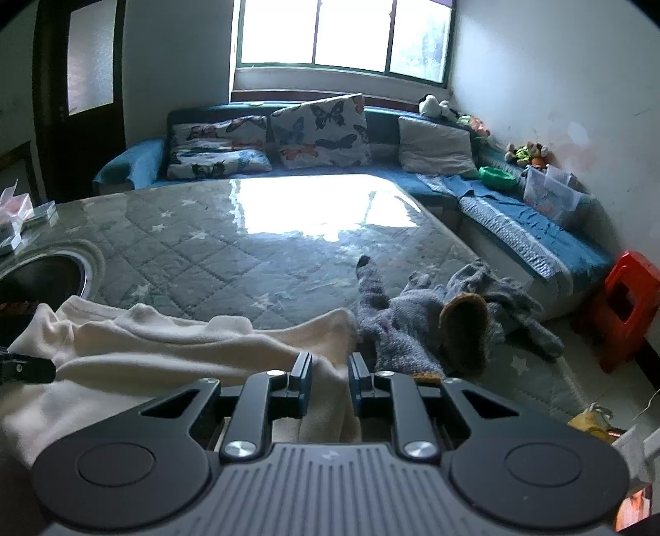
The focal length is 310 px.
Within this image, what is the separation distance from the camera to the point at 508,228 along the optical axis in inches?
51.14

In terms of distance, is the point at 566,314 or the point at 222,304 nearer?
the point at 222,304

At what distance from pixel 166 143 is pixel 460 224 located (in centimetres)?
187.4

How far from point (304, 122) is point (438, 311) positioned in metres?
1.838

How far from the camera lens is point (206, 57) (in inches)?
58.40

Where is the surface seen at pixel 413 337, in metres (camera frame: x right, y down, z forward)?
(0.055, 0.034, 0.196)

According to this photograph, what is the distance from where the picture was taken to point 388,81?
2.356m

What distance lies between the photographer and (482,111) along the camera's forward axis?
216.4cm

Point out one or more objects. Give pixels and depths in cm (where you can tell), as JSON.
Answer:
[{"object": "red plastic stool", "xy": [627, 305]}, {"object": "quilted cloth", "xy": [215, 256], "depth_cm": 32.5}, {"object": "grey knitted garment", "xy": [433, 326], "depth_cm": 21.2}, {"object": "blue sofa", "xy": [516, 231], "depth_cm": 127.2}]

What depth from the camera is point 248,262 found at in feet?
1.052

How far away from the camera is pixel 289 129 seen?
5.654 feet

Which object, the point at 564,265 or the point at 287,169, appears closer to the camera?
the point at 564,265

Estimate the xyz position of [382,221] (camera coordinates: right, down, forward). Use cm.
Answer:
(7.5, -9.2, 42.8)

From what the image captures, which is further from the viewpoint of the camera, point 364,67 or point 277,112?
point 364,67

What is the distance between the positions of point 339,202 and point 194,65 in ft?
6.259

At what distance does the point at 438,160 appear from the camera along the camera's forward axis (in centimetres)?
189.7

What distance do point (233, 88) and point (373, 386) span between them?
8.964 feet

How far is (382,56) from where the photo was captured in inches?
90.56
